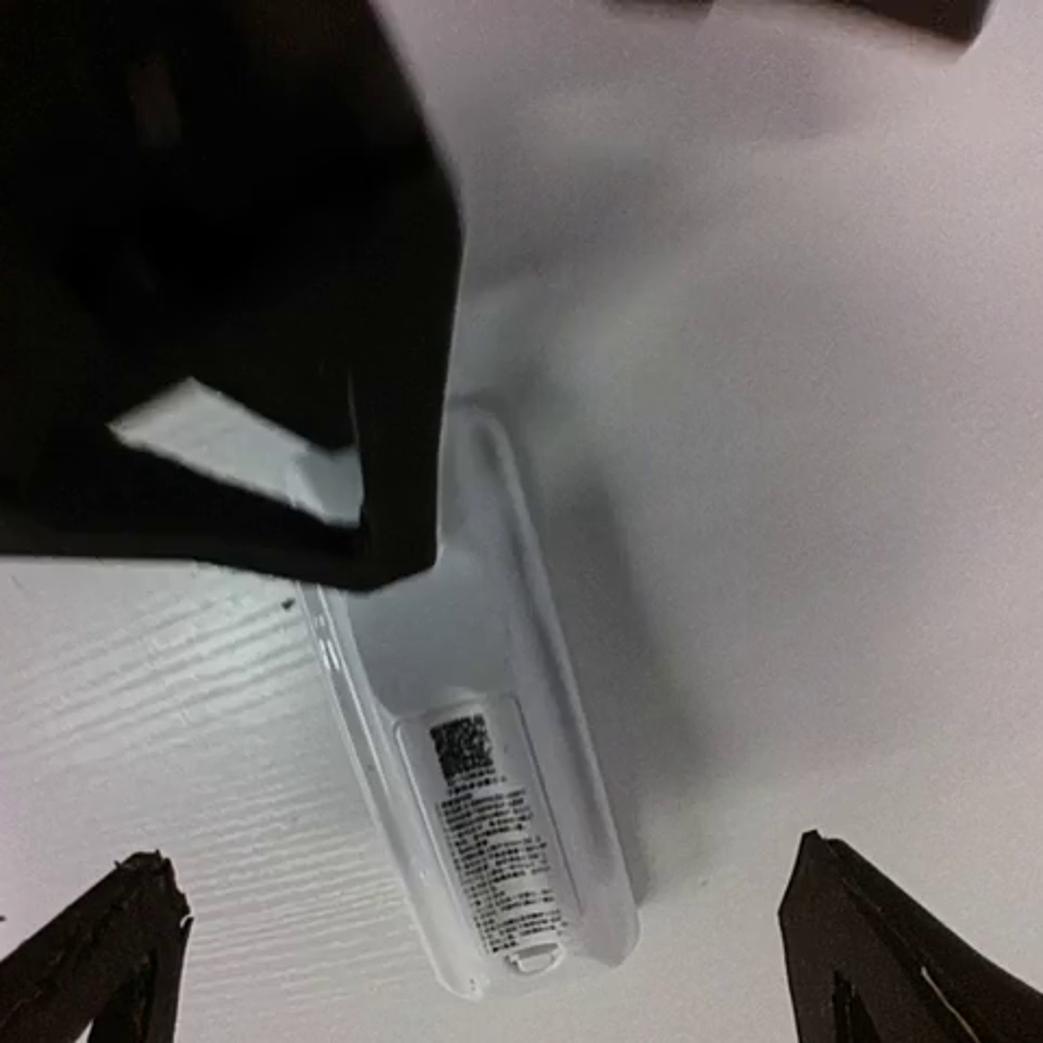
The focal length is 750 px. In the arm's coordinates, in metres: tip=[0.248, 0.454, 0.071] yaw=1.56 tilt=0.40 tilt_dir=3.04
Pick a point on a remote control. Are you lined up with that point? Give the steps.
Remote control: pixel (500, 815)
Spot straight below the gripper: (474, 771)
Offset right in the image ≈ 0.005 m
Offset up in the image ≈ -0.010 m
Image right, in the arm's axes = (cos(yaw), sin(yaw)) = (cos(1.56), sin(1.56)) = (0.011, 1.000)
Image up, in the arm's axes = (-sin(yaw), cos(yaw)) = (-1.000, 0.011)
Move = offset right × image right + offset up × image up = 0.005 × (0.011, 1.000) + (-0.010) × (-1.000, 0.011) = (0.010, 0.005) m
New position = tip + move = (0.248, 0.454) + (0.010, 0.005) = (0.258, 0.459) m
Length of the move = √(0.010² + 0.005²) = 0.011 m
Lined up (within 0.02 m)? 0.011 < 0.02, so yes
